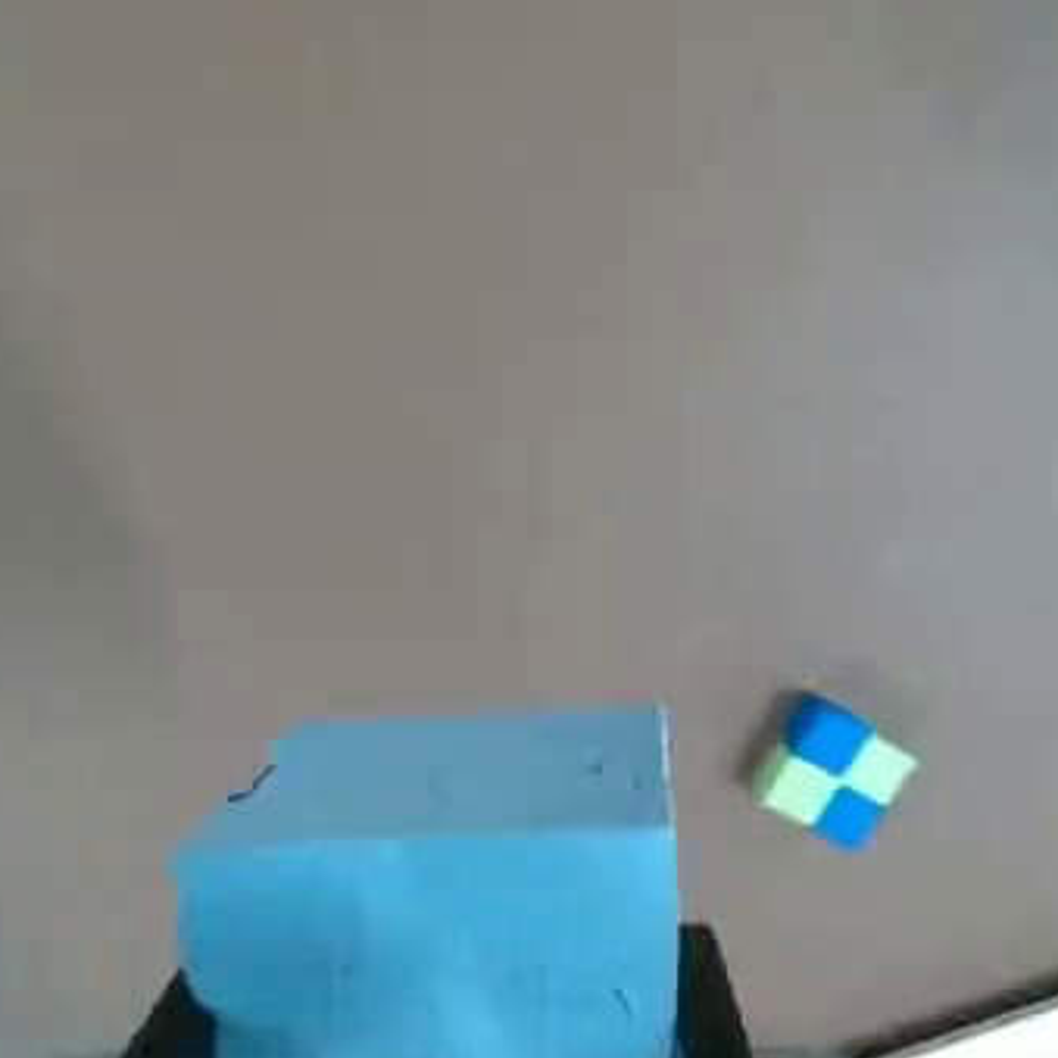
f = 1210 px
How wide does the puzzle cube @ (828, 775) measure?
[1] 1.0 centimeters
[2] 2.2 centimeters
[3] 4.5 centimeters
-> 3
